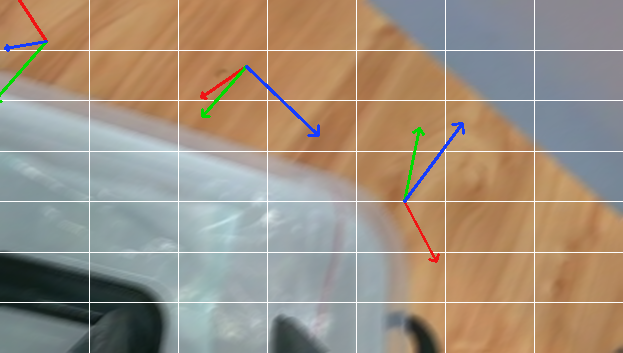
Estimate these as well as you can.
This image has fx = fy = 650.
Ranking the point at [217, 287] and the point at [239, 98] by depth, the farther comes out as the point at [239, 98].
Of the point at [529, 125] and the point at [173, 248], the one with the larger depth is the point at [529, 125].
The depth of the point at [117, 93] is 31 cm.
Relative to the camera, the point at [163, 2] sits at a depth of 35 cm.
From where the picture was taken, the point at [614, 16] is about 42 cm away.
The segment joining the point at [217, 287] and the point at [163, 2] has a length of 16 cm.
